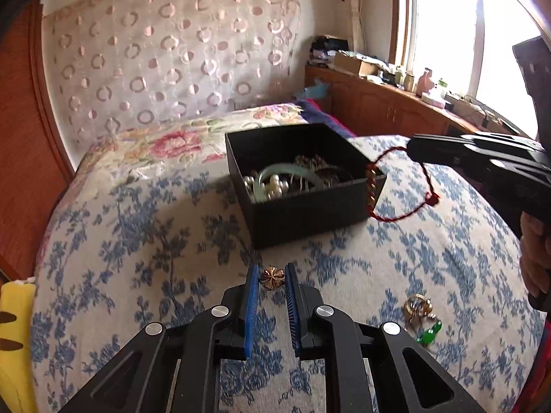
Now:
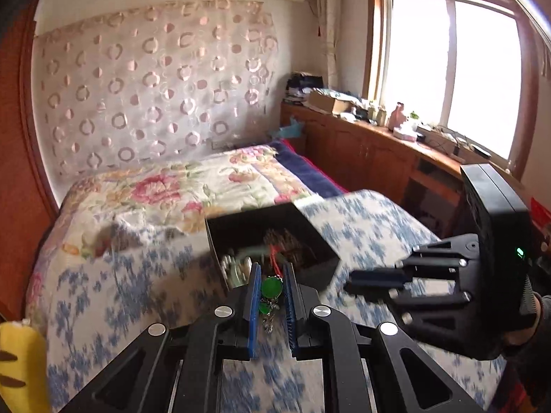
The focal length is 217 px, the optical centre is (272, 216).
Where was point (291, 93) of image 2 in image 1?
[315, 55]
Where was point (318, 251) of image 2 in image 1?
[358, 172]
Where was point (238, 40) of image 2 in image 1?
[259, 2]
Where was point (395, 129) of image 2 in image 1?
[423, 94]
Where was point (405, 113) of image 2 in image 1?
[433, 80]
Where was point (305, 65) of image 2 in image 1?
[329, 28]
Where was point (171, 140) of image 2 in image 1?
[192, 101]
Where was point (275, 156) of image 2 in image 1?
[300, 113]
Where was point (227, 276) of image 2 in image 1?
[248, 193]
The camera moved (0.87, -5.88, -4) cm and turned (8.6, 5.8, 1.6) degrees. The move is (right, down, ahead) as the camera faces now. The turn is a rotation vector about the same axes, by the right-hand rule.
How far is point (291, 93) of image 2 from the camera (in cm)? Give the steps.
Same point in image 1: (315, 55)
Lens distortion: too large to triangulate
Depth ≈ 196.5 cm
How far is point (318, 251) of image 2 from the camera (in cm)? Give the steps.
Same point in image 1: (358, 172)
Lens distortion: too large to triangulate
Depth ≈ 26.6 cm
